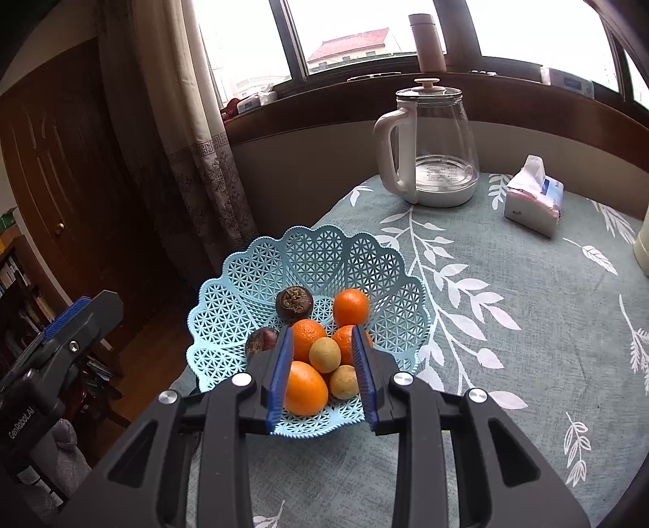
(1) Range to pixel (280, 77)?
Solution: about 0.696 m
(2) Tell me how far it is between pixel (122, 368) and pixel (263, 211).
Solution: about 1.434 m
(3) From the camera's point of view, is pixel (498, 271) or pixel (122, 368) farther away?
Solution: pixel (122, 368)
(4) Is it more than 2.2 m from the camera to pixel (135, 229)? Write 1 for yes and 0 for no.
Solution: 0
